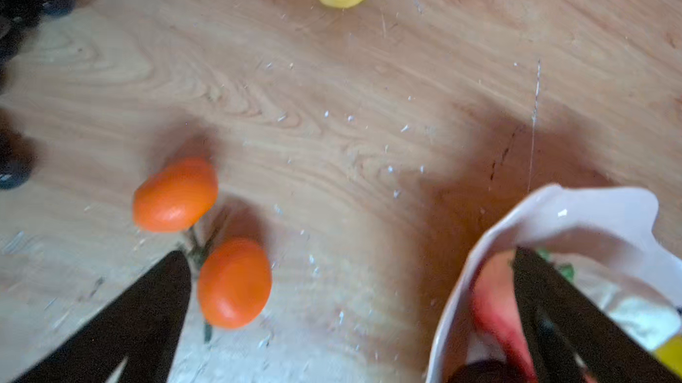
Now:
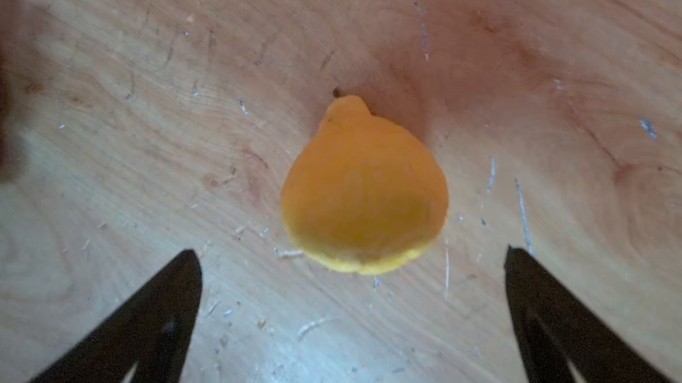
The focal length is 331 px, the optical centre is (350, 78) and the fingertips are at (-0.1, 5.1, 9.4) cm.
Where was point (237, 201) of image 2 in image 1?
[263, 1]
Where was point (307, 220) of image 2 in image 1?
out of view
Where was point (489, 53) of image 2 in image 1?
out of view
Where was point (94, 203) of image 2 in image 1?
[161, 13]
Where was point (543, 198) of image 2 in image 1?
out of view
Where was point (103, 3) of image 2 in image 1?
out of view
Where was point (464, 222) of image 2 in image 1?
out of view
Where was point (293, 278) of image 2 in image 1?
[303, 39]
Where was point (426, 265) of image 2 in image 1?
[372, 21]
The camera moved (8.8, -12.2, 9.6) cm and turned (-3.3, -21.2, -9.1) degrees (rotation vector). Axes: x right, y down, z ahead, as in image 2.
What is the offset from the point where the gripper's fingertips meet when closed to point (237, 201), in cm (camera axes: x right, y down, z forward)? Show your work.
Same point in image 1: (263, 1)
Lens distortion: small
Without the rotation = (263, 1) rotated by (3.3, 21.2, 9.1) degrees = (401, -21)
Disparity in y = -21 - 201 = -222 px
Pixels from centre = -21 - 78 = -99 px
Depth = (focal length * move down - pixels from centre * move ahead) / disparity = (331 * (-12.2) - (-99) * 9.6) / (-222) = (-4038.2 - (-950.4)) / (-222) = -3087.8 / (-222) = 13.9 cm
Right of the camera ~ -4.8 cm
Down from the camera ~ 4.9 cm
From the fingertips = (right, down, depth) - fingertips = (-4.8, 4.9, 13.9) - (-0.1, 5.1, 9.4) = (-4.7, -0.2, 4.5) cm
Between the fingers? no
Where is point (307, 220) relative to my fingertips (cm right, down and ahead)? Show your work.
Same point in image 1: out of view, so can't triangulate
Depth by eye ~ 9.9 cm
Right of the camera ~ -1.3 cm
Down from the camera ~ 4.0 cm
From the fingertips = (right, down, depth) - fingertips = (-1.3, 4.0, 9.9) - (-0.1, 5.1, 9.4) = (-1.2, -1.1, 0.5) cm
Between the fingers? maybe
